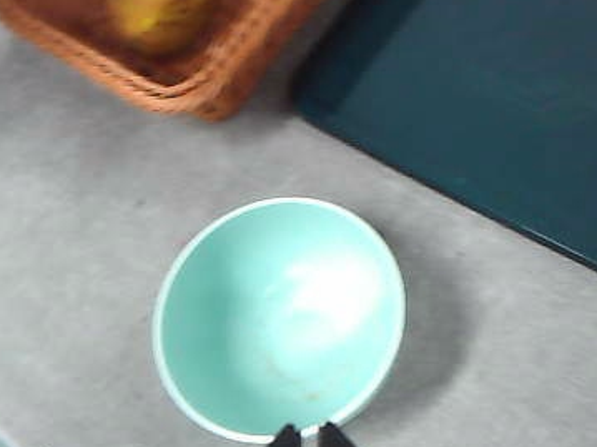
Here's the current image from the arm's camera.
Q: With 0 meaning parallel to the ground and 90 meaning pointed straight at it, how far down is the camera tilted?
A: approx. 59°
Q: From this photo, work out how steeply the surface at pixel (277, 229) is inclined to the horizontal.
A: approx. 67°
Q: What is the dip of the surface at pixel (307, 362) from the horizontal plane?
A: approx. 4°
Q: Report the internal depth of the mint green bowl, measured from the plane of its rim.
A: approx. 48 mm
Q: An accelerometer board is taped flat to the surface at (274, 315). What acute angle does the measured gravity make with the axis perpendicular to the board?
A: approx. 21°
